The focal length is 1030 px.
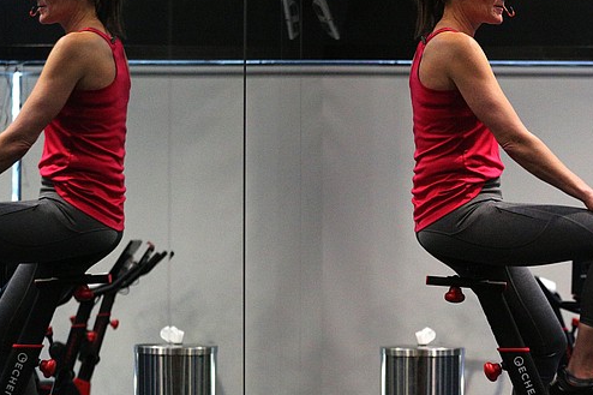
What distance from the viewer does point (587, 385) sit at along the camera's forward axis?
244 centimetres

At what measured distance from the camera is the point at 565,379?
2.46 m

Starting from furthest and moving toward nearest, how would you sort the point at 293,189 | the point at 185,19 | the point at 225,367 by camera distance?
the point at 293,189
the point at 225,367
the point at 185,19

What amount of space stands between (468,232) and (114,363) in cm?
138

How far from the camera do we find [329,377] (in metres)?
6.56

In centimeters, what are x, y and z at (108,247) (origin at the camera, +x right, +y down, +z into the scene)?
(-23, 6, 130)

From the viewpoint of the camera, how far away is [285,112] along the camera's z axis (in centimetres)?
402

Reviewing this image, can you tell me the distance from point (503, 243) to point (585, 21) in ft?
13.8

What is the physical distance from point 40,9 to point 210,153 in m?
0.93

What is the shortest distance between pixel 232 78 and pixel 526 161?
74 centimetres

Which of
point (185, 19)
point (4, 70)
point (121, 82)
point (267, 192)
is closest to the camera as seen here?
point (4, 70)

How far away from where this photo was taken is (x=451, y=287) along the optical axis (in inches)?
104

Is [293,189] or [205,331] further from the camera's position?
[293,189]

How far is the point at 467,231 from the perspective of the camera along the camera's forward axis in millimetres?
2488

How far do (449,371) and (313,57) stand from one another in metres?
2.38

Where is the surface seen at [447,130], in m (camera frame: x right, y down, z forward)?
(0.38, -0.17, 2.57)

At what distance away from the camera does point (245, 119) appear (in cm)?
249

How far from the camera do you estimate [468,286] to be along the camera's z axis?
2606 millimetres

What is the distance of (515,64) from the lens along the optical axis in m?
6.41

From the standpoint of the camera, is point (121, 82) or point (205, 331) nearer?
point (121, 82)

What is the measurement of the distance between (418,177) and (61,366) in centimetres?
161

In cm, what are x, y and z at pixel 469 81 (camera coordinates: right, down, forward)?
(42, -28, 245)

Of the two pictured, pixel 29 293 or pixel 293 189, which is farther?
pixel 293 189
